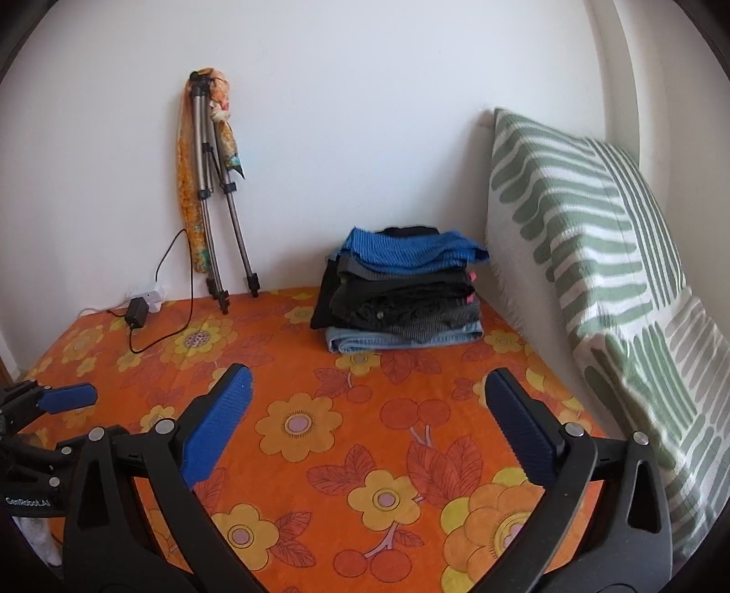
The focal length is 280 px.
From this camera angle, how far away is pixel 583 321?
0.33 metres

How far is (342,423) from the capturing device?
11.90 inches

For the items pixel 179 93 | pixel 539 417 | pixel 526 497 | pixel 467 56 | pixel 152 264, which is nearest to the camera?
pixel 539 417

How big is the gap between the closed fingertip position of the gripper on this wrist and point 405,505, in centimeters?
18.7

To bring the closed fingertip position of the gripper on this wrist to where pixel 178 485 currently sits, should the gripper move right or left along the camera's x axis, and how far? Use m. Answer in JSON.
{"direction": "left", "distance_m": 0.046}

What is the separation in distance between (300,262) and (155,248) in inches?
14.63

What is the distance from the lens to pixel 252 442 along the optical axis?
0.27 m

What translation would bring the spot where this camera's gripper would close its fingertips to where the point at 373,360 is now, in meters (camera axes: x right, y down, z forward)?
(0.010, 0.069, 0.277)

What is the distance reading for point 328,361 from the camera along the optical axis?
403mm

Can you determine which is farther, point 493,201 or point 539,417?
point 493,201

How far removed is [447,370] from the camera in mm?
377

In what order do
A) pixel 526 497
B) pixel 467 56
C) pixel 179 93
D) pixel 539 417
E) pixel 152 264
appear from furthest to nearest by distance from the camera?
pixel 152 264 → pixel 467 56 → pixel 179 93 → pixel 526 497 → pixel 539 417

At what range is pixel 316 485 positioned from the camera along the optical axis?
0.23 metres

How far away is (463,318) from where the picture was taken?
0.39 m

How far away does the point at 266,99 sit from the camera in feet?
1.46

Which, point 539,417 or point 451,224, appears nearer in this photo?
point 539,417

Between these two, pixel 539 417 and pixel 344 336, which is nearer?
pixel 539 417

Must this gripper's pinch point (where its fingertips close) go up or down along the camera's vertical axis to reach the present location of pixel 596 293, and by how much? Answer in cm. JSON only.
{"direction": "up", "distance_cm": 2.9}

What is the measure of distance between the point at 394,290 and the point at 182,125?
0.52 meters

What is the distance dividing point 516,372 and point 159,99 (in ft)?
2.83

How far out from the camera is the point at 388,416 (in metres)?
0.31

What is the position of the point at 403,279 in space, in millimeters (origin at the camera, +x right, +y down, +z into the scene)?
(48, -11, 363)

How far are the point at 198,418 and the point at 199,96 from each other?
563mm

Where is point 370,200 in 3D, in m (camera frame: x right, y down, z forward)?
(0.009, -0.185, 0.571)

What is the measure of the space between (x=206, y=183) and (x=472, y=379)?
55.8 cm

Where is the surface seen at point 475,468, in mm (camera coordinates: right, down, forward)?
(113, 188, 233)

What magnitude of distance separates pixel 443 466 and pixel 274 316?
1.315 feet
